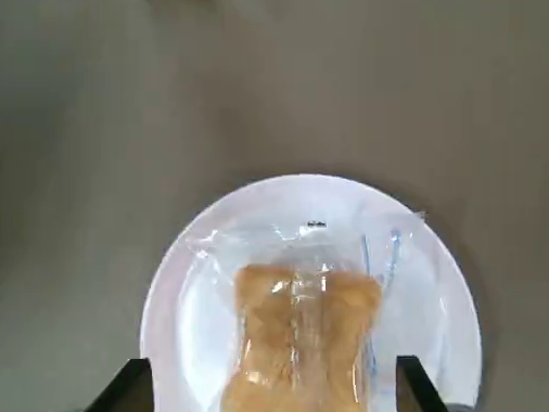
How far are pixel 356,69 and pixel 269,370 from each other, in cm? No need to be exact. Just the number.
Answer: 19
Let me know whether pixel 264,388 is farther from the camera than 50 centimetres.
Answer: no
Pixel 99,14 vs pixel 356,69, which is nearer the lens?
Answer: pixel 356,69
